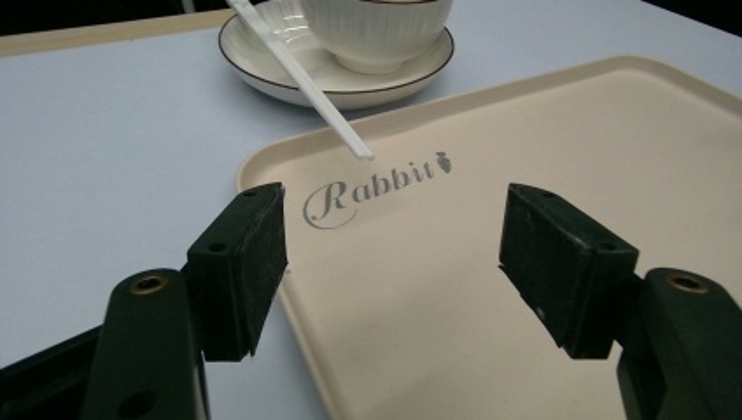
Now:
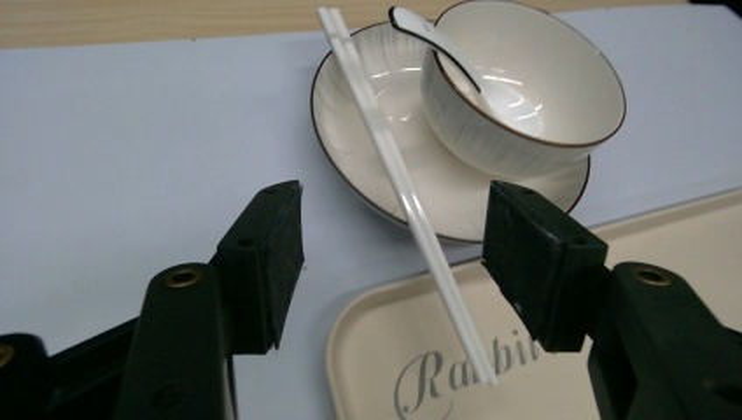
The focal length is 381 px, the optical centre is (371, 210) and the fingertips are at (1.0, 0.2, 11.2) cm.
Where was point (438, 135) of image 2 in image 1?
[335, 52]
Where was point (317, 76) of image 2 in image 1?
[223, 29]
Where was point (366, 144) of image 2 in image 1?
[278, 69]
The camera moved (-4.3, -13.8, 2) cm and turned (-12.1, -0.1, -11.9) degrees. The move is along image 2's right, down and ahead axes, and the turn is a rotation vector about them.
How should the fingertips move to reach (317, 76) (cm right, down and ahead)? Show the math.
In image 1: (223, 29)
Lens distortion: small
Without the rotation = (223, 29) rotated by (12.1, 0.1, 11.9) degrees = (258, -114)
Disparity in y = -114 − 76 = -190 px
Pixels from centre = -114 − 210 = -324 px
Depth = (focal length × move down − pixels from centre × move ahead) / disparity = (381 × (-13.8) − (-324) × 2) / (-190) = (-5257.8 − (-648)) / (-190) = -4609.8 / (-190) = 24.3 cm
Right of the camera = (x − centre x) × depth / focal length = (317 − 371) × 24.3 / 381 = -3.4 cm
Down from the camera = (y − centre y) × depth / focal length = (76 − 210) × 24.3 / 381 = -8.5 cm
From the fingertips = (right, down, depth) − fingertips = (-3.4, -8.5, 24.3) − (1.0, 0.2, 11.2) = (-4.4, -8.7, 13.1) cm
Is that point where the fingertips would close? no
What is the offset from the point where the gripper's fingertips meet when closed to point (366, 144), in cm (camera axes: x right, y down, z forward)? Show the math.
In image 1: (278, 69)
Lens distortion: small
Without the rotation = (278, 69) rotated by (12.1, 0.1, 11.9) degrees = (312, -50)
Disparity in y = -50 − 144 = -194 px
Pixels from centre = -50 − 210 = -260 px
Depth = (focal length × move down − pixels from centre × move ahead) / disparity = (381 × (-13.8) − (-260) × 2) / (-194) = (-5257.8 − (-520)) / (-194) = -4737.8 / (-194) = 24.4 cm
Right of the camera = (x − centre x) × depth / focal length = (366 − 371) × 24.4 / 381 = -0.3 cm
Down from the camera = (y − centre y) × depth / focal length = (144 − 210) × 24.4 / 381 = -4.2 cm
From the fingertips = (right, down, depth) − fingertips = (-0.3, -4.2, 24.4) − (1.0, 0.2, 11.2) = (-1.3, -4.4, 13.2) cm
Is that point where the fingertips would close? no
